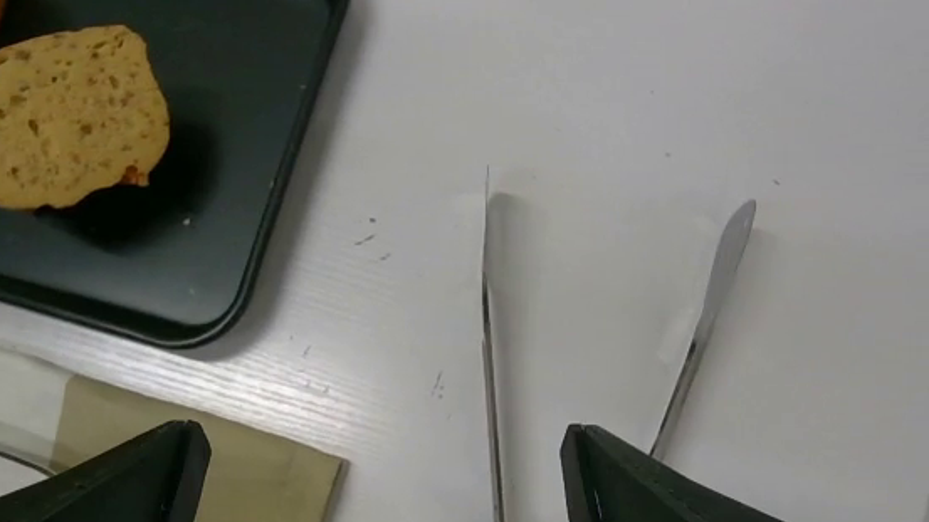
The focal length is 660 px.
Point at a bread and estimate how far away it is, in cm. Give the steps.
Pixel: (52, 120)
Edge pixels: (18, 45), (65, 206)
Apparent span = √((65 - 18)² + (206 - 45)²) = 168 px
True span ≈ 7.8 cm
Distance = focal length · true span / apparent span = 660 · 7.8 / 168 = 30.6 cm
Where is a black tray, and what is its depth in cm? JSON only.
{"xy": [153, 266], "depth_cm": 36.1}
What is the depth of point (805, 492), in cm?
30.7
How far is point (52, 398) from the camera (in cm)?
34.3
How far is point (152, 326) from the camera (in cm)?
35.2
